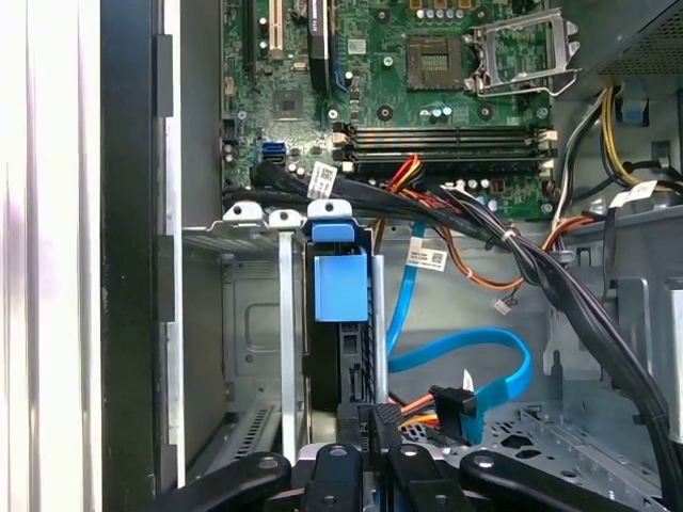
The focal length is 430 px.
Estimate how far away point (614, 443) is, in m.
0.256
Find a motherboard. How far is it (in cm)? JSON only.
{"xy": [352, 85], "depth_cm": 31.4}
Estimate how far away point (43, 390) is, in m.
0.319
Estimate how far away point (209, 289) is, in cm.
28.0
